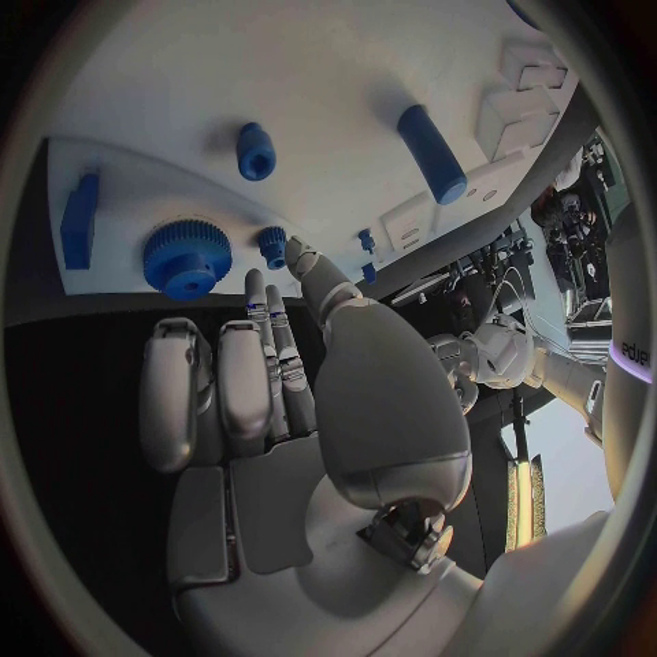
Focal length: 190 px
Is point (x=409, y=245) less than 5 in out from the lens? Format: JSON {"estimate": false}
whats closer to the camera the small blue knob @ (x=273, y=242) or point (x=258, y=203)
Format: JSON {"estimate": "point (x=258, y=203)"}
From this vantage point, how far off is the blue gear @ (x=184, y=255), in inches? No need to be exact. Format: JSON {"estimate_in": 4}
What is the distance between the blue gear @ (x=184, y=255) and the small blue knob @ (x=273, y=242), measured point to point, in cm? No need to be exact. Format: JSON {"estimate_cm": 6}
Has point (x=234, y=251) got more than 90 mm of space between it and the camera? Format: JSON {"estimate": true}
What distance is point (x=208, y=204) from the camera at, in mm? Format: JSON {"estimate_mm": 85}
